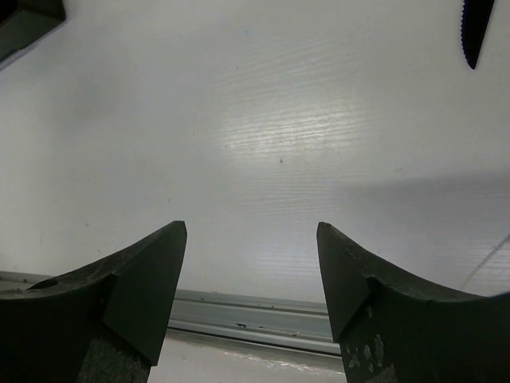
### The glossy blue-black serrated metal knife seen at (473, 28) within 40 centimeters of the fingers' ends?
Yes.

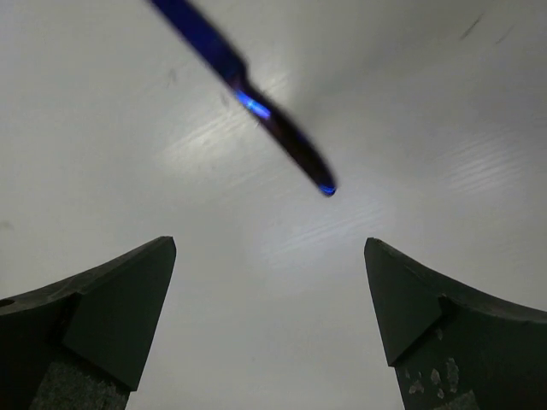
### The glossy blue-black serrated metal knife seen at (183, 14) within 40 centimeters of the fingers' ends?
Yes.

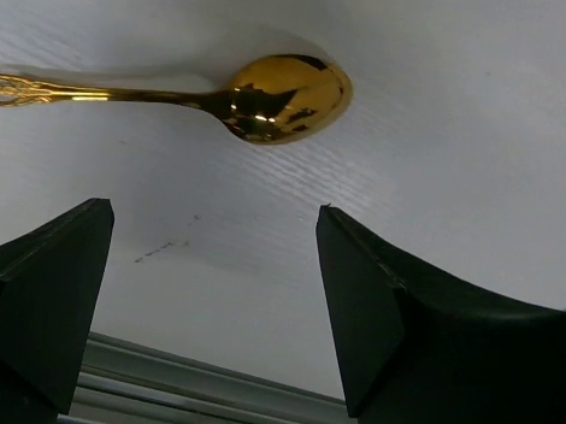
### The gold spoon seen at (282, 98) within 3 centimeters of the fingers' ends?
No.

